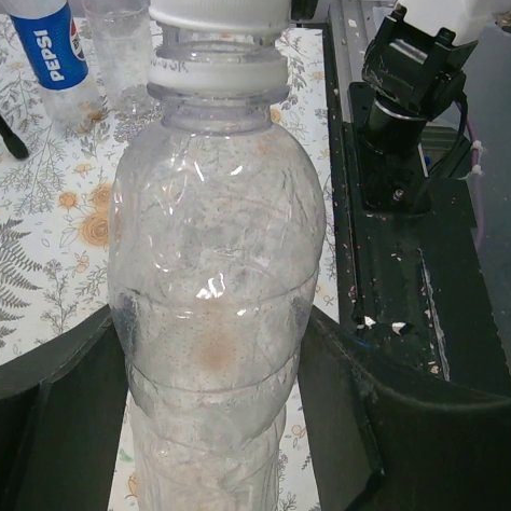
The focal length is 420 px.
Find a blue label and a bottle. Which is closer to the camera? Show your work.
Blue label: pixel (51, 41), depth ~ 39.7 cm
Bottle: pixel (217, 215), depth ~ 9.4 cm
Compare the depths: 9.4 < 39.7
Closer to the camera: bottle
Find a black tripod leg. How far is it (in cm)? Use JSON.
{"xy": [15, 144], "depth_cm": 46.5}
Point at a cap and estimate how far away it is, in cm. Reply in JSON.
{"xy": [247, 14], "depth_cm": 8.0}
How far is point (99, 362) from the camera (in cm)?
10.1
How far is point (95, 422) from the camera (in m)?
0.098
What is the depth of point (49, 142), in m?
0.491
